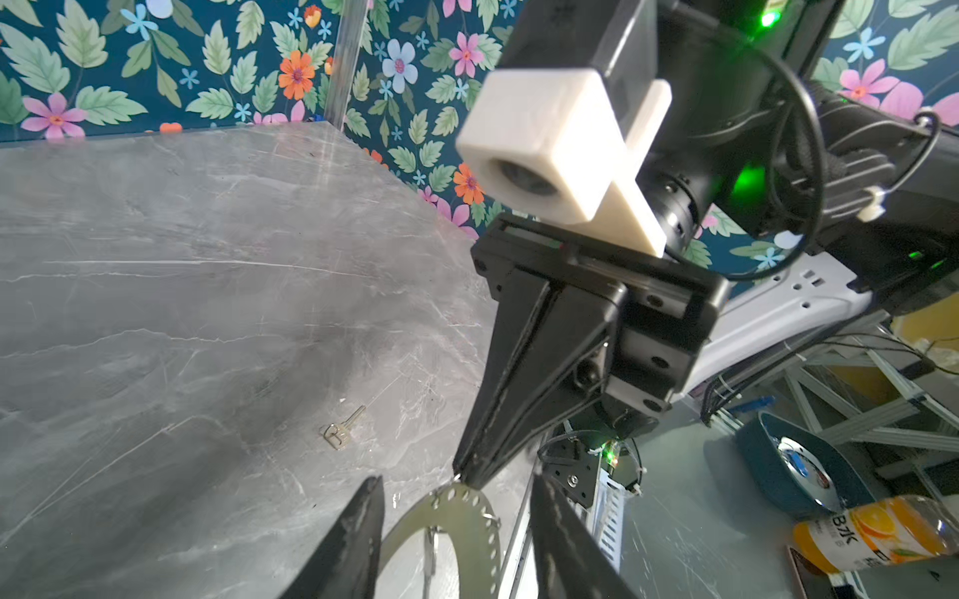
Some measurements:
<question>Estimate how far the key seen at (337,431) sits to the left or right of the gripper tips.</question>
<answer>For the key seen at (337,431): 12.3 centimetres to the left.</answer>
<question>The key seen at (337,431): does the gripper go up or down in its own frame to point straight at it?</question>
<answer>In the gripper's frame, pointing straight at the key seen at (337,431) requires the gripper to move down.</answer>
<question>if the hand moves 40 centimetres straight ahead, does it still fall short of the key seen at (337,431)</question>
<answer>No.</answer>
